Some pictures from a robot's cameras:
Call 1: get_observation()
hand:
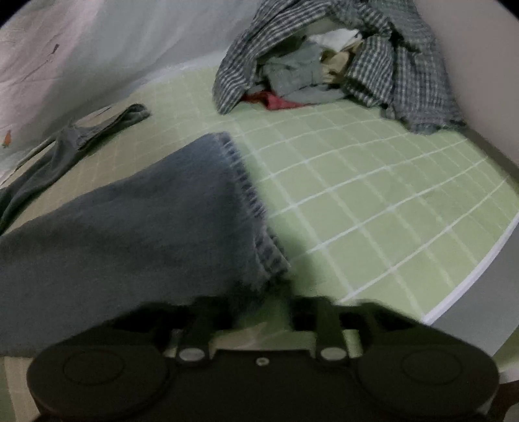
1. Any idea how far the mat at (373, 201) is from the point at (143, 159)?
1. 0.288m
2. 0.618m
1.
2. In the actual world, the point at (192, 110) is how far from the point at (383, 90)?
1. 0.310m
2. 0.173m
1.
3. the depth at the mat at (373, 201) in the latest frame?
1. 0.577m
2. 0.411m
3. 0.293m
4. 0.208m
4.
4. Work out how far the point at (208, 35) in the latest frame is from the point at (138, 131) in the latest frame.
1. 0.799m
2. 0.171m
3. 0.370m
3.
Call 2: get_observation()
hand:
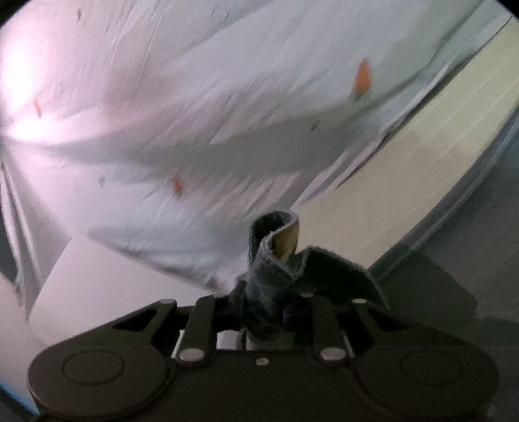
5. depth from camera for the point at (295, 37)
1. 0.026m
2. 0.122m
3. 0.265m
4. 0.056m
3.
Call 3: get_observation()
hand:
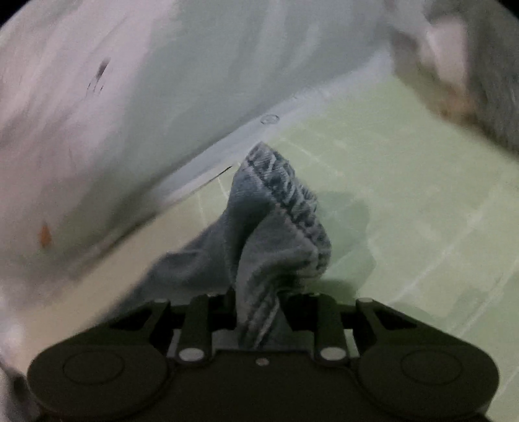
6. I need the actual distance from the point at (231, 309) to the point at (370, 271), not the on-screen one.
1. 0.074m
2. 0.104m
2.
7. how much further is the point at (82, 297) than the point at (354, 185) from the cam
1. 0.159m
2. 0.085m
2.
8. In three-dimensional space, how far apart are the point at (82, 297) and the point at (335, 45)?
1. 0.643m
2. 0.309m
1.
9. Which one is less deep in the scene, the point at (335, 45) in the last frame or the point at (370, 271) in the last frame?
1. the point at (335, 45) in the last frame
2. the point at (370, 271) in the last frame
2.
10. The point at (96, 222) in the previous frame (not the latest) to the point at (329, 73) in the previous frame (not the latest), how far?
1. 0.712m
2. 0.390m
1.
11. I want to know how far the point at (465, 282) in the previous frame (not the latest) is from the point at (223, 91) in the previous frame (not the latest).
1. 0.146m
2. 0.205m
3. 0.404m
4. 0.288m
3.
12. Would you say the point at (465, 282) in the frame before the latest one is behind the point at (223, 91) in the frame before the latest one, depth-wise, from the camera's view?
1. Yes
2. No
2.
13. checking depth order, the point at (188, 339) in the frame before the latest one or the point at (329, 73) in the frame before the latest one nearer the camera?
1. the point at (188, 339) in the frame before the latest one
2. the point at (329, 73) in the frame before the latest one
1.
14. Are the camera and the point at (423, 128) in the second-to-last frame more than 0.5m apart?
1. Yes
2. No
2.
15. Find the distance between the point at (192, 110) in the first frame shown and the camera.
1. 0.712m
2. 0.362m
2.
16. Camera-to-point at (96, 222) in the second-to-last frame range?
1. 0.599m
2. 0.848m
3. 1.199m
1.
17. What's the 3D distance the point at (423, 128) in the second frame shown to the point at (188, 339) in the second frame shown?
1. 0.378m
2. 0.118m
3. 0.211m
1.
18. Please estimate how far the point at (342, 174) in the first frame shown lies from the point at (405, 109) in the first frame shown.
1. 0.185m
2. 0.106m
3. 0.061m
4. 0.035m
1.
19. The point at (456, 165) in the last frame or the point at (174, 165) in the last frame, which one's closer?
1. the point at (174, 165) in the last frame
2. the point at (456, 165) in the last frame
2.
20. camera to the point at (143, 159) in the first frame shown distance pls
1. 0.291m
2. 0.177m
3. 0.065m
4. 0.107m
1.
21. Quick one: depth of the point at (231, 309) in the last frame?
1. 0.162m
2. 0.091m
2.
